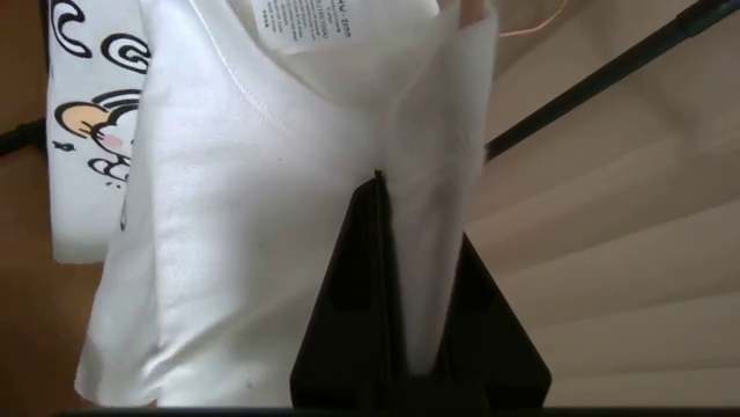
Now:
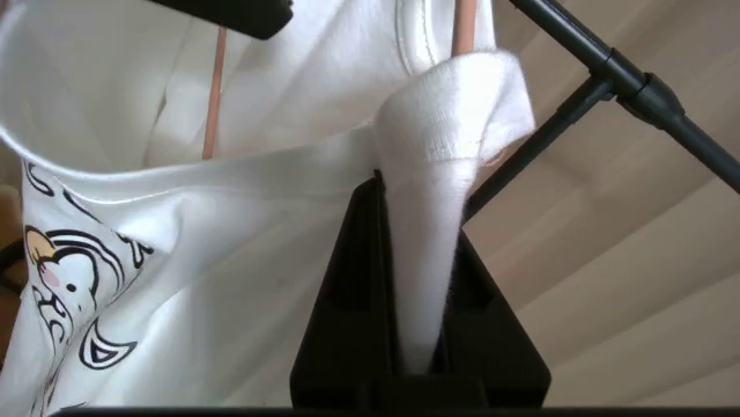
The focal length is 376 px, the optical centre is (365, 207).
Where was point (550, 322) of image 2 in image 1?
[590, 272]
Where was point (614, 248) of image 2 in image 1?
[690, 212]
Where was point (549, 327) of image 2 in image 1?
[587, 276]
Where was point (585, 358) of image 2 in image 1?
[615, 316]
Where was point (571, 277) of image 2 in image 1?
[629, 232]
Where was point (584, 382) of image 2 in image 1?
[606, 338]
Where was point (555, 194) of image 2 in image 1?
[641, 137]
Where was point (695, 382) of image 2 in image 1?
[729, 369]
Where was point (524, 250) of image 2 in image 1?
[585, 193]
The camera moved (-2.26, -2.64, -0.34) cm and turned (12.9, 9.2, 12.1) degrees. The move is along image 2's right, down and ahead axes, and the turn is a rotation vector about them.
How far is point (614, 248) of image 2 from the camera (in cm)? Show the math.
In image 1: (690, 212)
Lens distortion: too large to triangulate
Depth ≈ 70.9 cm
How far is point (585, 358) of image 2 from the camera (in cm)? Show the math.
In image 1: (615, 316)
Lens distortion: small
Without the rotation = (615, 316) rotated by (-12.9, -9.2, -12.1) degrees = (576, 350)
Disparity in x = 576 - 585 = -9 px, too small to triangulate
Depth ≈ 85.2 cm
